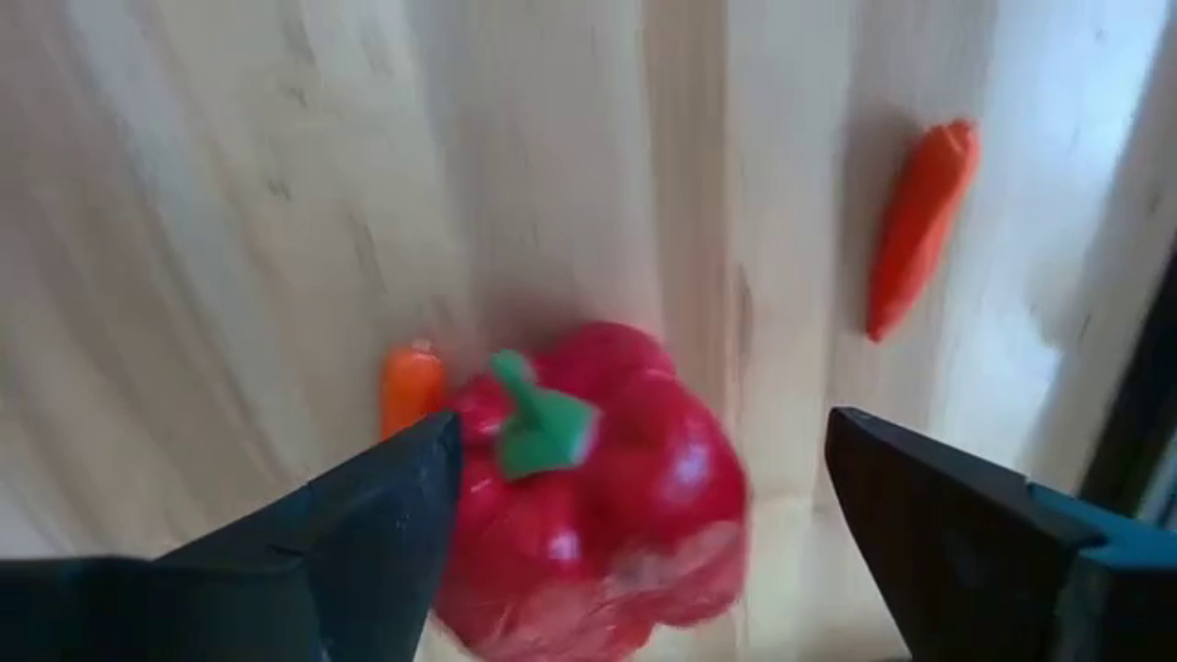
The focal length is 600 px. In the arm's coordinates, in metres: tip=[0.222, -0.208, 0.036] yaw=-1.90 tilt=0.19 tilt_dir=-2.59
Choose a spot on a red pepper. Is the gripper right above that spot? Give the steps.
Red pepper: pixel (598, 554)
Where the gripper would land: (658, 434)
Gap right in the picture ≈ -0.014 m
Gap up in the picture ≈ -0.013 m
Picture right, in the arm's axes = (cos(yaw), sin(yaw)) = (cos(-1.90), sin(-1.90)) = (-0.323, -0.946)
Picture up, in the arm's axes = (-sin(yaw), cos(yaw)) = (0.946, -0.323)
Move = gap right * picture right + gap up * picture up = -0.014 * (-0.323, -0.946) + (-0.013) * (0.946, -0.323) = (-0.008, 0.017) m
New position = tip + move = (0.222, -0.208) + (-0.008, 0.017) = (0.214, -0.191) m
Length of the move = sqrt((-0.008)^2 + 0.017^2) = 0.019 m
Lined up (within 0.02 m)? 0.019 < 0.02, so yes
